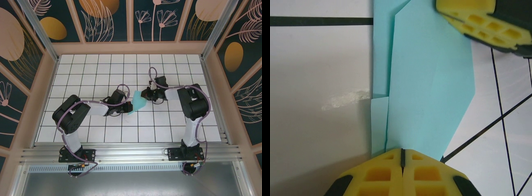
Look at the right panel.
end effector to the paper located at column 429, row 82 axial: 3.8 centimetres
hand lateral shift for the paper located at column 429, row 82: right by 1.9 centimetres
